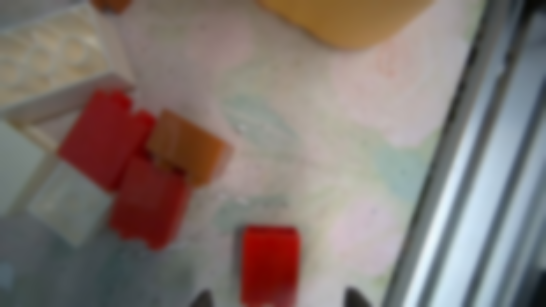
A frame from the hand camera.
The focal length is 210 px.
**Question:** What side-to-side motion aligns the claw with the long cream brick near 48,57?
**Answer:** left by 11.2 centimeters

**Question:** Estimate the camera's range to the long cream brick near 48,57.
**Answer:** ~10.5 centimeters

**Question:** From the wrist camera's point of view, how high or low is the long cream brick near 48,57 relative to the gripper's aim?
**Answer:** up by 8.9 centimeters

